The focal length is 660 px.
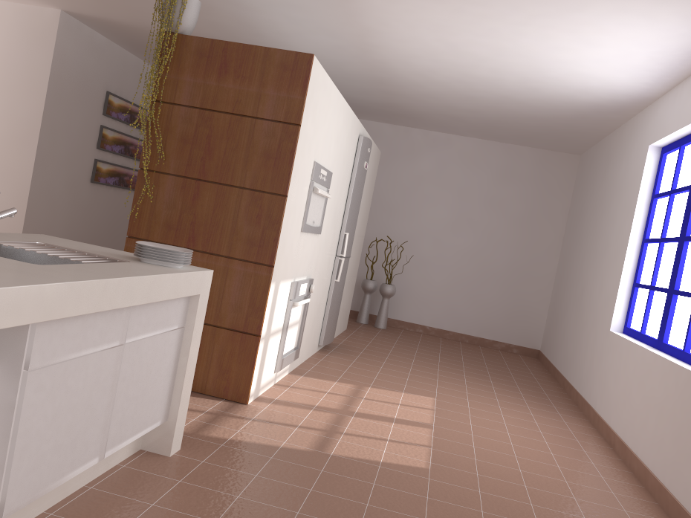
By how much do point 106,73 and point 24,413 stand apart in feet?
18.4

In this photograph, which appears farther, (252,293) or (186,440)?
(252,293)

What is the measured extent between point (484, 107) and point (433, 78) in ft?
3.07

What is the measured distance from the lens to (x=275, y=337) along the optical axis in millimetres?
4073

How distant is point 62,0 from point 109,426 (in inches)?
175

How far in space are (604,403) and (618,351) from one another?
0.40 meters

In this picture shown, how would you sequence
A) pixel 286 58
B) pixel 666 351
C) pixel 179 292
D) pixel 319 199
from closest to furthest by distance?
pixel 179 292 → pixel 286 58 → pixel 666 351 → pixel 319 199

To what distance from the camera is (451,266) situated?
8.20 metres

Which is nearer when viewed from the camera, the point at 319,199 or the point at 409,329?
the point at 319,199

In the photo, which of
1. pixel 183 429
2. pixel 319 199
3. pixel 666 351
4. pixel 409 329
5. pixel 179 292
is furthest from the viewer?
pixel 409 329

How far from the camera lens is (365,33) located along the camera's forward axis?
4.74 meters

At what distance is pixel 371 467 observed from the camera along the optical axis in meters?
3.12

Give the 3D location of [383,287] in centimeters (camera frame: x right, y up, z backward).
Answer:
(46, -35, -790)

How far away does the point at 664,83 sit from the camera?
4.60 meters

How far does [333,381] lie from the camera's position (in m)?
4.71

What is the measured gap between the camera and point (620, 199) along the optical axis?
18.3ft

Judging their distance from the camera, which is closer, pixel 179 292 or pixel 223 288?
pixel 179 292

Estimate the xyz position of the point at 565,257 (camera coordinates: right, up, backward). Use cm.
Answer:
(252, 2, -761)

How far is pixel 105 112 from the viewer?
671 centimetres

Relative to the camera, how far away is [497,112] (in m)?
6.49

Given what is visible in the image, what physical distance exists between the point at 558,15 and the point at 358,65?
2.25m

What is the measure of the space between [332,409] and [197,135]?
70.9 inches

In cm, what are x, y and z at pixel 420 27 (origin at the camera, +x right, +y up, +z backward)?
(50, 154, -438)
